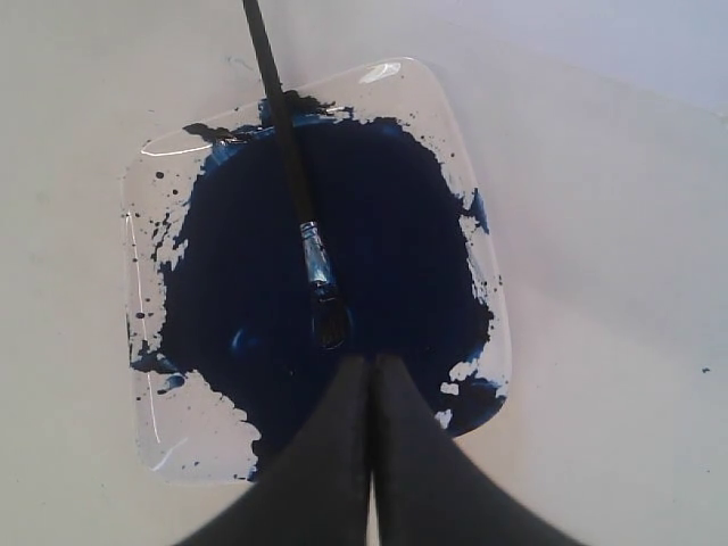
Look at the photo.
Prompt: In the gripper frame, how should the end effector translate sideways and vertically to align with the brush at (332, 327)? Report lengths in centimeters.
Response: 2.0 centimetres left and 8.9 centimetres down

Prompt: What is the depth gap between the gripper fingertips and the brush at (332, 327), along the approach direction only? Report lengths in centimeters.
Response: around 19.6 centimetres

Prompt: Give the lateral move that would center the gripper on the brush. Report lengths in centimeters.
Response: 2.0 centimetres left

